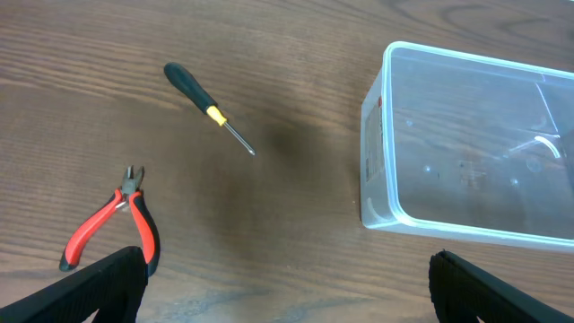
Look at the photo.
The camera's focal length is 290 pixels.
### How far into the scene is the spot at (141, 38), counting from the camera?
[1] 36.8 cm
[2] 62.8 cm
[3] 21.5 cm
1

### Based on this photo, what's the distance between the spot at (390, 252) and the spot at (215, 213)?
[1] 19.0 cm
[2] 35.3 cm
1

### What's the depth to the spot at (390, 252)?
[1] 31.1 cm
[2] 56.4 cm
1

